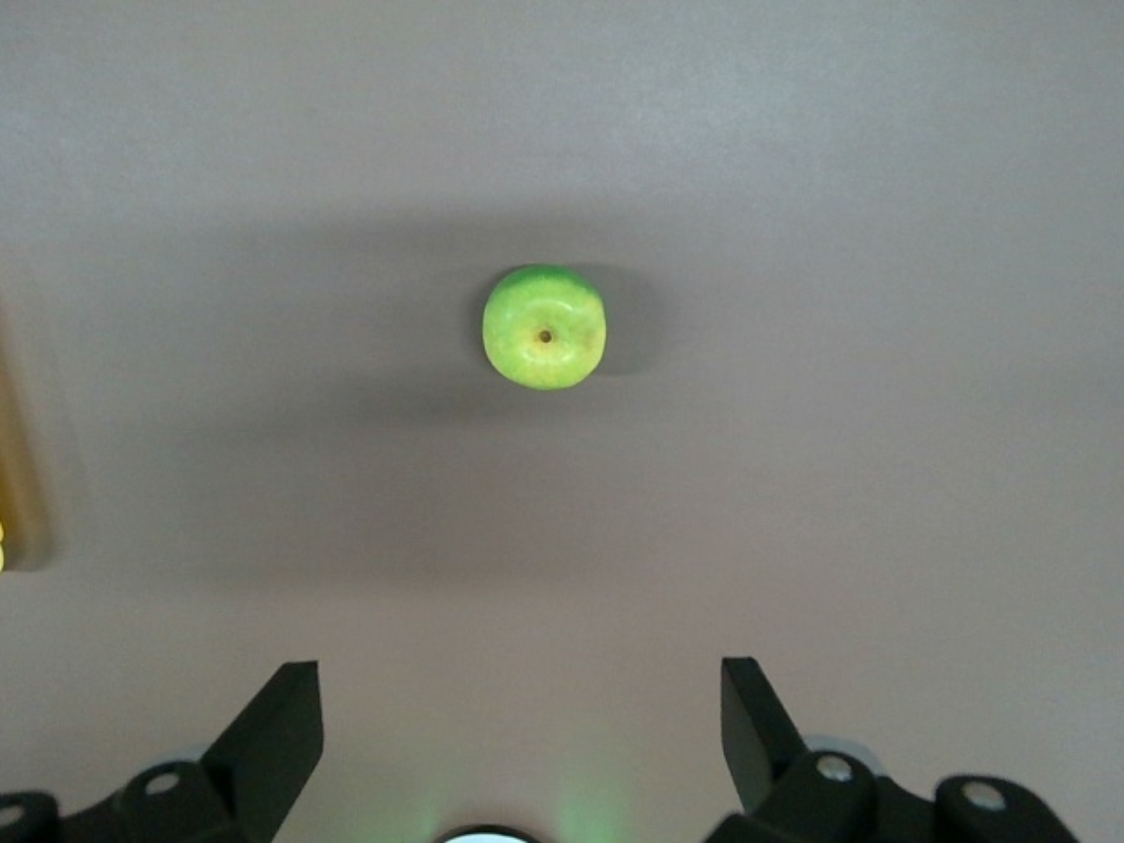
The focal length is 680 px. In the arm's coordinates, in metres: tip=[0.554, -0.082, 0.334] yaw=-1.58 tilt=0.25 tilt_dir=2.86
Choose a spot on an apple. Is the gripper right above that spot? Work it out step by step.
Apple: pixel (545, 315)
Where the gripper would land: (574, 365)
Gap right in the image ≈ -0.018 m
Gap up in the image ≈ 0.030 m
Image right, in the arm's axes = (cos(yaw), sin(yaw)) = (cos(-1.58), sin(-1.58)) = (-0.009, -1.000)
Image up, in the arm's axes = (-sin(yaw), cos(yaw)) = (1.000, -0.009)
Move = gap right × image right + gap up × image up = -0.018 × (-0.009, -1.000) + 0.030 × (1.000, -0.009) = (0.030, 0.018) m
New position = tip + move = (0.554, -0.082) + (0.030, 0.018) = (0.584, -0.064) m
Distance to move = √(0.030² + 0.018²) = 0.035 m
Lined up (within 0.02 m)? 0.035 ≥ 0.02, so no
